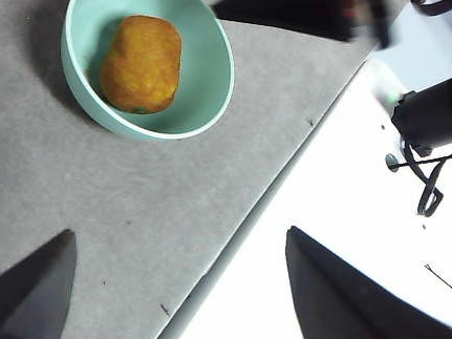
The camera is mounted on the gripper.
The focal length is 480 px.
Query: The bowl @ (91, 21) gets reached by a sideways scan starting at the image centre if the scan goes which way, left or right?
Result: left
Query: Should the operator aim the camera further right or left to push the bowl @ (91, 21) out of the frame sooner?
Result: right
